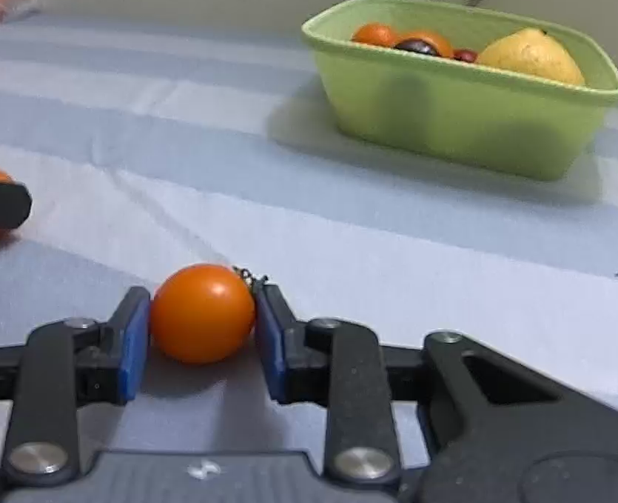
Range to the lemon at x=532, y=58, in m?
About 0.245 m.
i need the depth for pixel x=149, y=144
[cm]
It's 27.6 cm away.
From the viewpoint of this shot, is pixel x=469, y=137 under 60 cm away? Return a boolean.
True
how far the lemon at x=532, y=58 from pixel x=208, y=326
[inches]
Straight line: 8.1 in.
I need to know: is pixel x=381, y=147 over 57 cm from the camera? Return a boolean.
False
